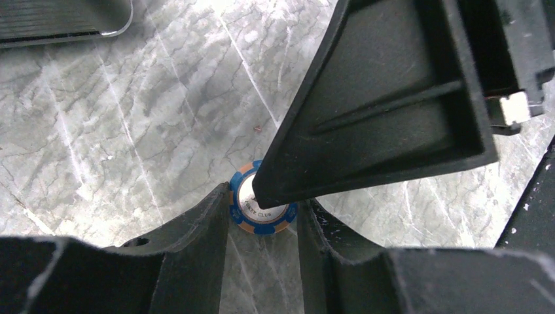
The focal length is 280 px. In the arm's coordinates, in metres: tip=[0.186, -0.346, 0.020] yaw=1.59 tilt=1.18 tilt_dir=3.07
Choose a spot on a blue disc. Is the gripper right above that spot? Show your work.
Blue disc: at (260, 222)
Spot straight below the gripper: (265, 191)
Gap right in the picture: about -0.002 m
Gap up in the picture: about -0.015 m
Picture right, in the arm's axes = (cos(yaw), sin(yaw)) = (cos(1.59), sin(1.59)) = (-0.019, 1.000)
Picture up, in the arm's axes = (-sin(yaw), cos(yaw)) = (-1.000, -0.019)
Move = gap right * picture right + gap up * picture up = -0.002 * (-0.019, 1.000) + (-0.015) * (-1.000, -0.019) = (0.015, -0.002) m
Target = tip + move = (0.186, -0.346) + (0.015, -0.002) = (0.201, -0.348) m
Distance to move = sqrt(0.015^2 + (-0.002)^2) = 0.015 m
Lined up (within 0.02 m)? 0.015 < 0.02, so yes
